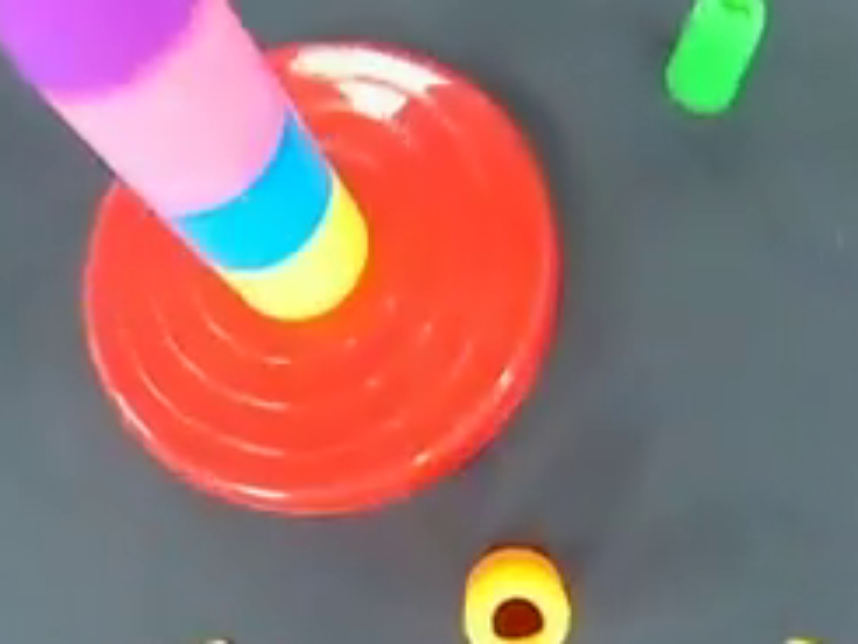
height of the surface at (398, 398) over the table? ~2.2 cm
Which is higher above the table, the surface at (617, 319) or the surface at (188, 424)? The surface at (188, 424)
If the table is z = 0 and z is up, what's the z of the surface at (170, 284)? ~2.4 cm
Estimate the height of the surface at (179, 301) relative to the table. ~2.4 cm
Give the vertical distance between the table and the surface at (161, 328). ~2.4 cm
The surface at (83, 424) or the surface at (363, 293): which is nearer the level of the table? The surface at (83, 424)
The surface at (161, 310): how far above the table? ~2.4 cm
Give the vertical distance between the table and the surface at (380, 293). ~2.2 cm
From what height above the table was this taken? ~24.7 cm
